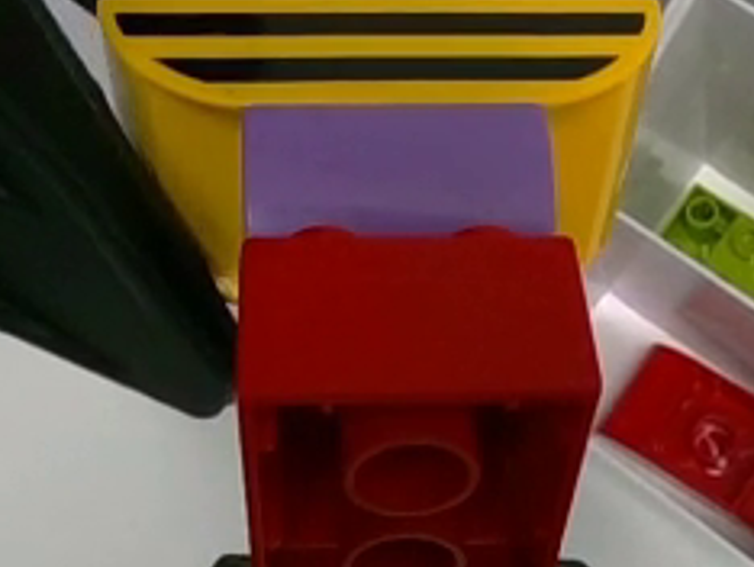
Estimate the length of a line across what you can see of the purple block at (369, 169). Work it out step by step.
True size ≈ 3.1 cm
Endpoints: (243, 169), (552, 169)
Size in pixels = 552 − 243 = 309 px
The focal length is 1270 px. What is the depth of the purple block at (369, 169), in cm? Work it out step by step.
Depth = focal length × true size / size in pixels = 1270 × 3.1 / 309 = 12.7 cm
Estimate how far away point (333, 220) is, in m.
0.123
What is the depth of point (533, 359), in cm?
10.9
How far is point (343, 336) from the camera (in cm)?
10.9
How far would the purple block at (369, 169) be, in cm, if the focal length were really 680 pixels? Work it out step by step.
Depth = focal length × true size / size in pixels = 680 × 3.1 / 309 = 6.8 cm
